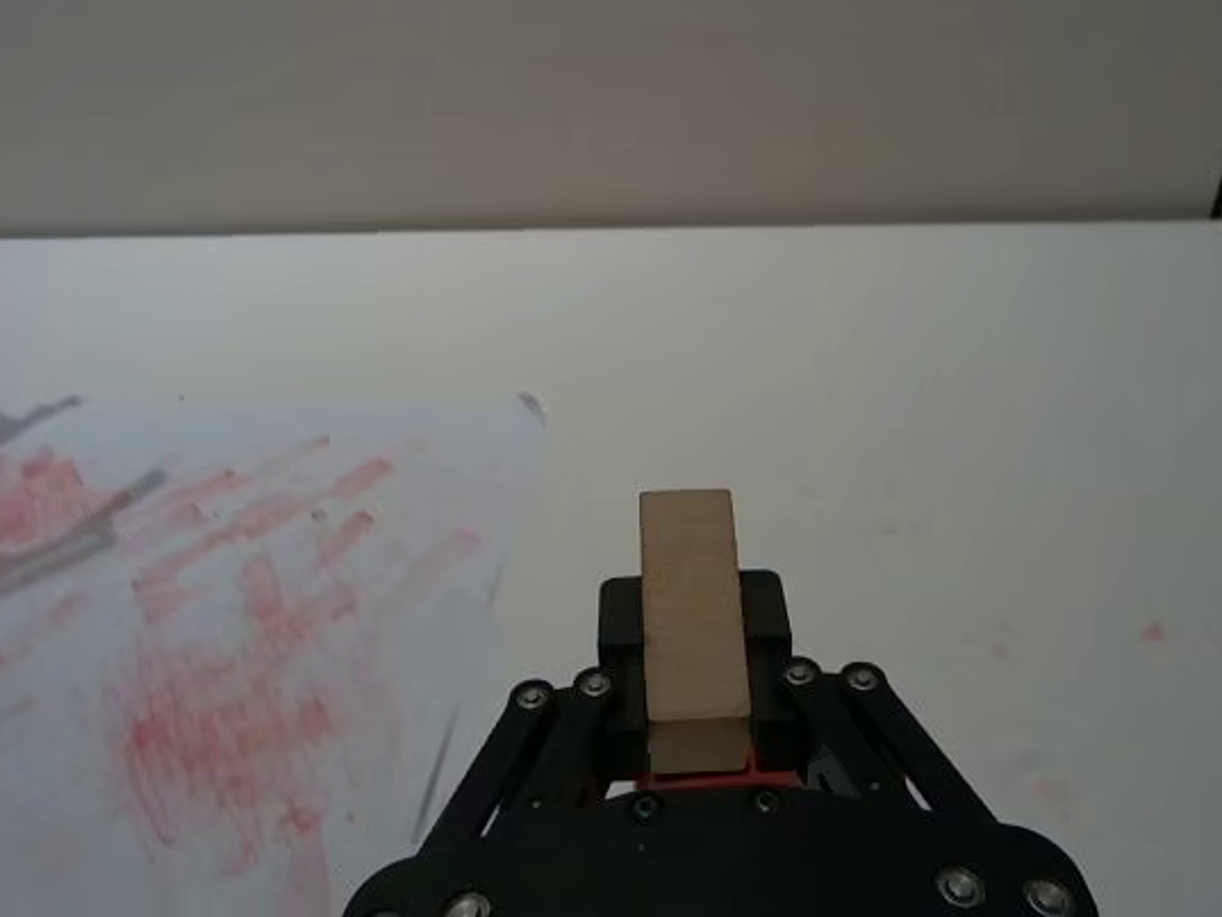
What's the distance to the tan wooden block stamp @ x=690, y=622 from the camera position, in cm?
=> The tan wooden block stamp @ x=690, y=622 sits about 15 cm away.
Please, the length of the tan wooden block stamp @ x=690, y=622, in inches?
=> close to 2 in
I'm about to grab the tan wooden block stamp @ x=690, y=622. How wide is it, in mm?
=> 16 mm wide.
